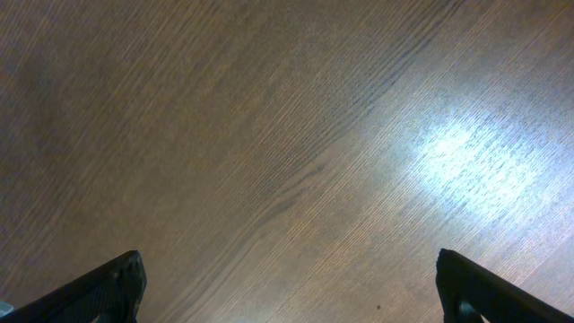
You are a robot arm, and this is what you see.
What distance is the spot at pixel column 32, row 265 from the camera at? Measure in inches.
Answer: About 11.9 in from the camera.
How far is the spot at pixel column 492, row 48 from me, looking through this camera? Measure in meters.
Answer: Roughly 0.280 m from the viewpoint.
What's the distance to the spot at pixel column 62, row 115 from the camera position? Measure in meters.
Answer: 0.270 m or so.
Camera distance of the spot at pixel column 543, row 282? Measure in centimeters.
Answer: 34.2 cm from the camera.
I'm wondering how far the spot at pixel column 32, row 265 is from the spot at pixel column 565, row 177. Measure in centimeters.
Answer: Best guess: 57.6 cm.
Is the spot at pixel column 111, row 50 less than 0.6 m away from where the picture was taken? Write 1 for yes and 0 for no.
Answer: 1
